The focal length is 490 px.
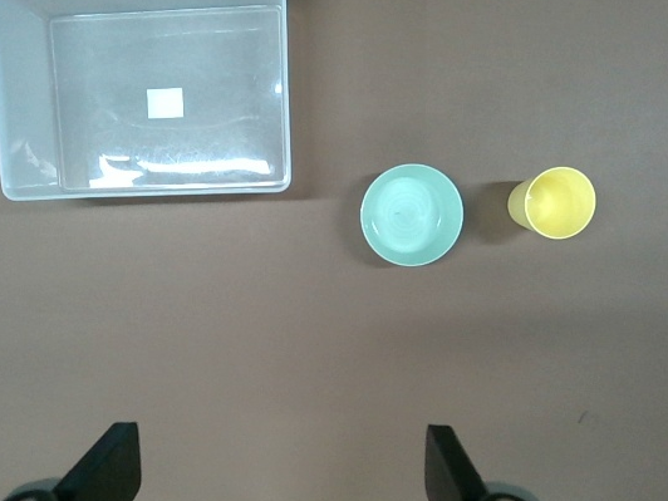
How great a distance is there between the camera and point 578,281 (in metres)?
0.627

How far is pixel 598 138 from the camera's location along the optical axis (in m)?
0.615

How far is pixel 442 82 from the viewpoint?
60.9 centimetres

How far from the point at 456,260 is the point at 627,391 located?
0.283 m

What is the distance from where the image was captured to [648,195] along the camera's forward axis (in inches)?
24.43

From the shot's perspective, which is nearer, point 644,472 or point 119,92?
point 119,92

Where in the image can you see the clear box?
[21, 89]

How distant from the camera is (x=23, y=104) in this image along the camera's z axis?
54.9cm

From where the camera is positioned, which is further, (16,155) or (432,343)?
(432,343)

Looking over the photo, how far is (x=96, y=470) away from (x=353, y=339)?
524 mm

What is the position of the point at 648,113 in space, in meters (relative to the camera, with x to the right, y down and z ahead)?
(0.383, -0.166, 0.613)

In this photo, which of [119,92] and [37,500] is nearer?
[37,500]

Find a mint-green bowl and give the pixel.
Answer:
(409, 215)

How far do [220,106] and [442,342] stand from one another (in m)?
0.411

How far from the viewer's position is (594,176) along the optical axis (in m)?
0.619

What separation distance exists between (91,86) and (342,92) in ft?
1.033

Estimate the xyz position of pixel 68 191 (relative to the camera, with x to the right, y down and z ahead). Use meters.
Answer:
(-0.340, -0.075, 0.609)

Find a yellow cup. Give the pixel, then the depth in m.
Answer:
(560,204), 0.591 m

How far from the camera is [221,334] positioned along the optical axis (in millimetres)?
627

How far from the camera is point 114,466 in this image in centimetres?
12.8
